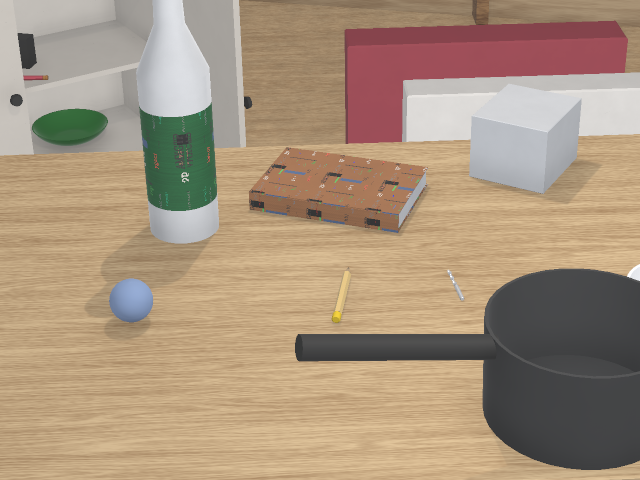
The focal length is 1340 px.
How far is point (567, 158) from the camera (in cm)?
158.7
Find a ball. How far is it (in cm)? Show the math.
Pixel: (131, 300)
Endpoints: (109, 300), (152, 300)
Span in pixels = 152 - 109 = 43 px
Actual span ≈ 4.1 cm
Depth = focal length × actual span / span in pixels = 1340 × 4.1 / 43 = 127.8 cm
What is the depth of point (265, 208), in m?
1.513
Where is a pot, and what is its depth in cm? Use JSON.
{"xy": [546, 335], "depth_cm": 124.3}
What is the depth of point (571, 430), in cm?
109.8
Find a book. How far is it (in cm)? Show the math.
Pixel: (339, 189)
Endpoints: (260, 178), (417, 200)
Span in pixels = √((417 - 260)² + (200 - 178)²) = 159 px
Actual span ≈ 18.1 cm
Depth = focal length × actual span / span in pixels = 1340 × 18.1 / 159 = 152.5 cm
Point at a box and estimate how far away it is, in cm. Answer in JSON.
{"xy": [524, 137], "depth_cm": 152.0}
